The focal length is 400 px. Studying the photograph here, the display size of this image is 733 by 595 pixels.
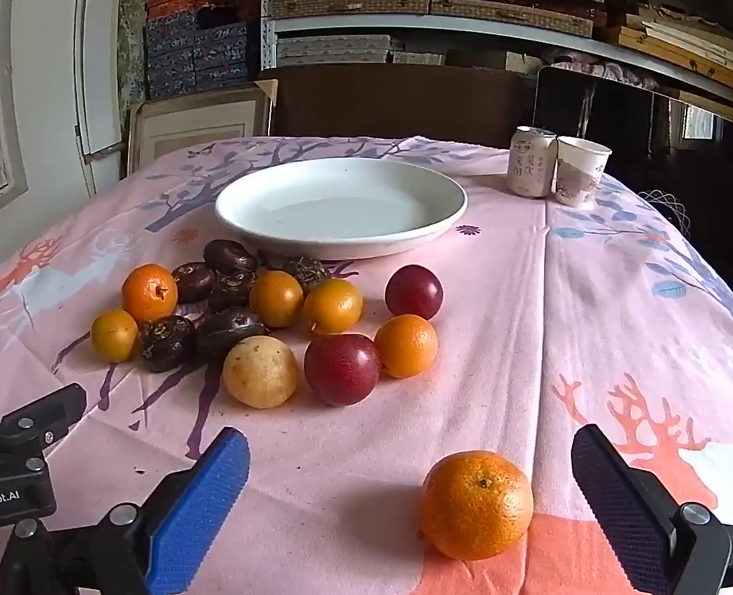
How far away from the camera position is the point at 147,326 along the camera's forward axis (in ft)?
0.800

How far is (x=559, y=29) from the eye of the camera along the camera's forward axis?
963 mm

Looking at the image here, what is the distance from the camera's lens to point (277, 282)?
26.0 centimetres

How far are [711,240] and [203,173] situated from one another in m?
1.533

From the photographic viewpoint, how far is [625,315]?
26.9 centimetres

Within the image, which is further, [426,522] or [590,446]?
[426,522]

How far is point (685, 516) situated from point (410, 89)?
1342 millimetres

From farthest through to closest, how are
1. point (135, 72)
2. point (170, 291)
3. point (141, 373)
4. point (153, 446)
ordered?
1. point (135, 72)
2. point (170, 291)
3. point (141, 373)
4. point (153, 446)

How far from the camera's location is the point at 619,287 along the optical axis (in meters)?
0.301

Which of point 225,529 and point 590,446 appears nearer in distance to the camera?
point 590,446

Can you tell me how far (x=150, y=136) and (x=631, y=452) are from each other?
1691 millimetres

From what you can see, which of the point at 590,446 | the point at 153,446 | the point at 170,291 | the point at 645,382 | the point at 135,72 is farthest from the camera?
the point at 135,72

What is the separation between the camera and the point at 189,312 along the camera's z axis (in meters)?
0.291

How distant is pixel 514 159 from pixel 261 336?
16.52 inches

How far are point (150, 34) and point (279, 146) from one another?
1278mm

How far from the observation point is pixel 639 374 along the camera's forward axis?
0.217 meters

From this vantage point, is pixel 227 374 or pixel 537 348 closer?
pixel 227 374

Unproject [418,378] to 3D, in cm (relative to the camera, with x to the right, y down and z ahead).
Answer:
(3.0, 4.8, 23.1)

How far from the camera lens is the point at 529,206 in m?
0.466

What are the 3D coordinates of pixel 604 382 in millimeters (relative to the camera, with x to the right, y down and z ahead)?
(148, 53, 216)

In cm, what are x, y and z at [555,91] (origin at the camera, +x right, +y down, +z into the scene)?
(54.4, -63.0, 99.6)

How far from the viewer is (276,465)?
7.12 inches

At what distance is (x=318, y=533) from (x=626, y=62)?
59.28 inches
